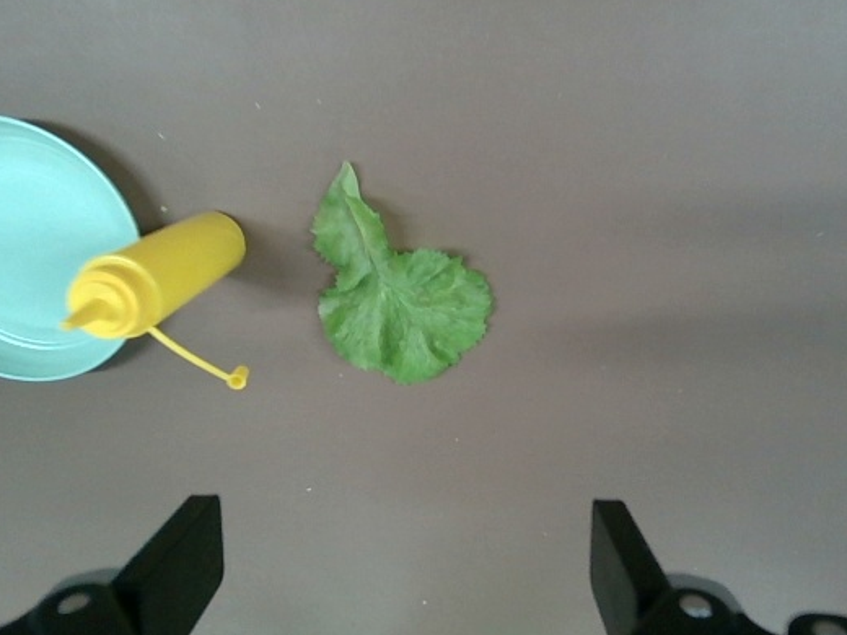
1. In image terms, is the plate @ 20,207 left of the end effector? True or false?
True.
2. how far is the plate @ 20,207 in front of gripper along the direction its pointing
Answer in cm.
31 centimetres.
3. Determine the vertical component, in the gripper camera image, of the plate @ 20,207's offset from the gripper's pointing line. Answer in cm.
Up 8 centimetres.
